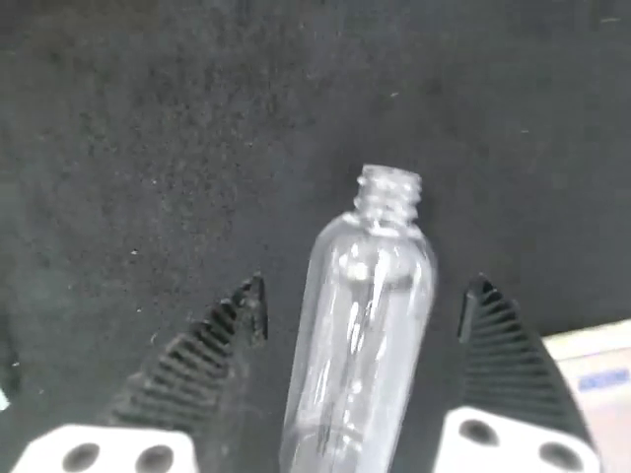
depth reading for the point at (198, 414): 8.7 cm.
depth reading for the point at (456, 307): 16.7 cm.
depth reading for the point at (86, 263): 15.2 cm.
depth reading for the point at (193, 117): 14.0 cm.
